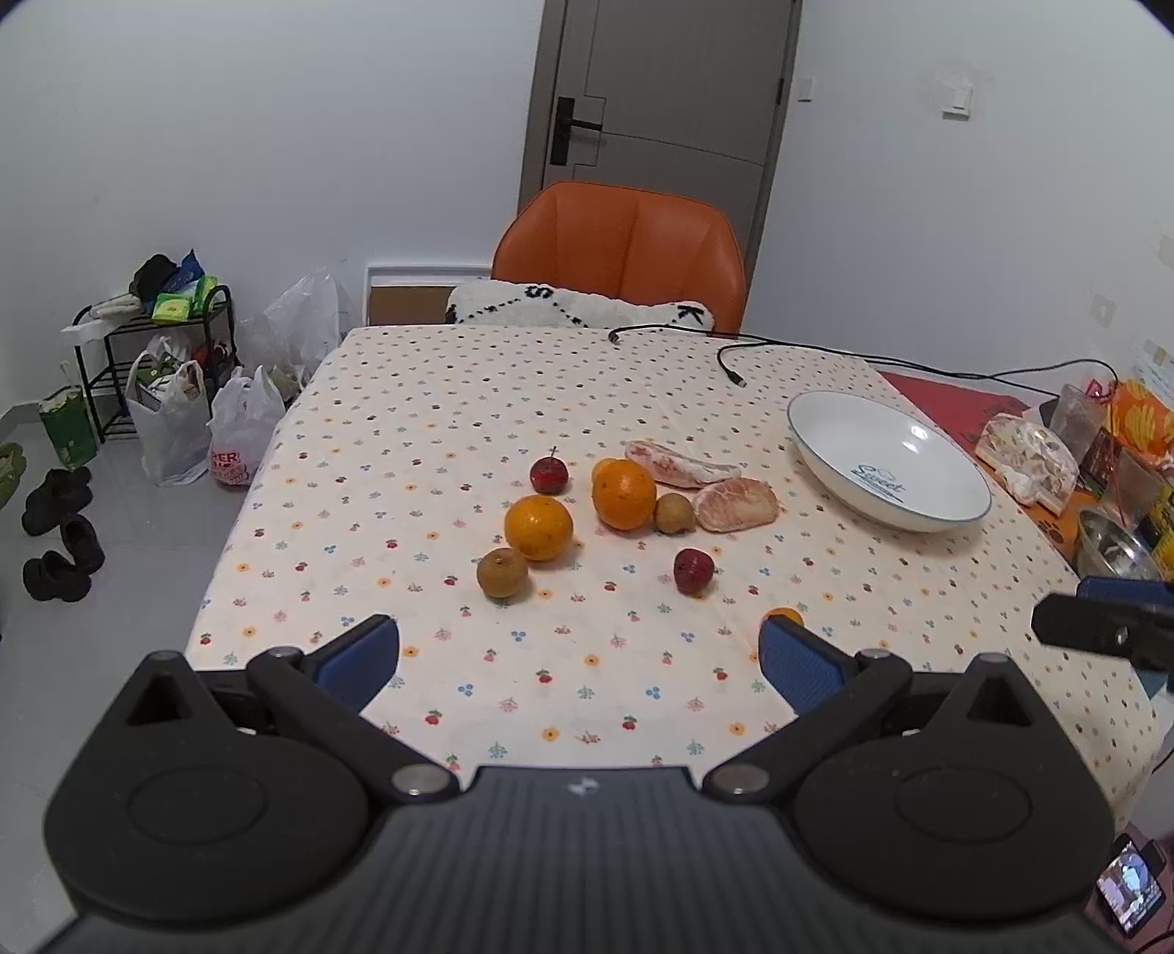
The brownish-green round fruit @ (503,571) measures 2.7 cm across.
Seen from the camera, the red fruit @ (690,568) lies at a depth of 30.0 cm.
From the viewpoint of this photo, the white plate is 46.8 cm away.
